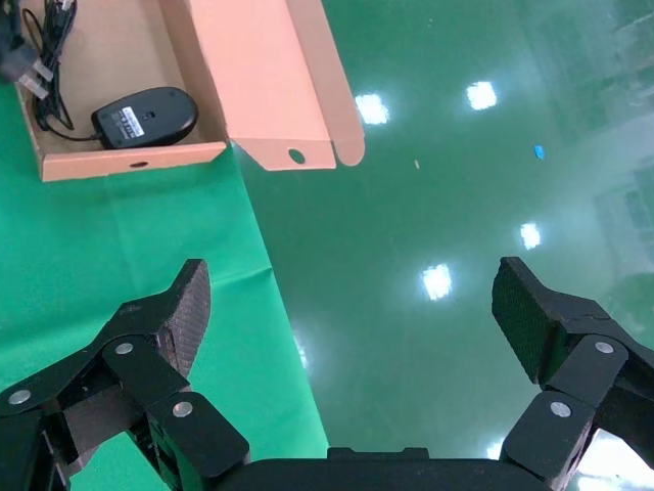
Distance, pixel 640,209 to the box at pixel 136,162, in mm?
About 1220 mm.
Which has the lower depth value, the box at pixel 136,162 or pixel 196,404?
Pixel 196,404.
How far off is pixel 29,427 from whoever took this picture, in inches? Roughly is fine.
About 3 in.
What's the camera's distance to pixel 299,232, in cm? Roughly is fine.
About 56 cm.
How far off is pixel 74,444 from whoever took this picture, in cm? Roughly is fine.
About 9 cm.
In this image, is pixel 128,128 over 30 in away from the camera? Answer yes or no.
No.
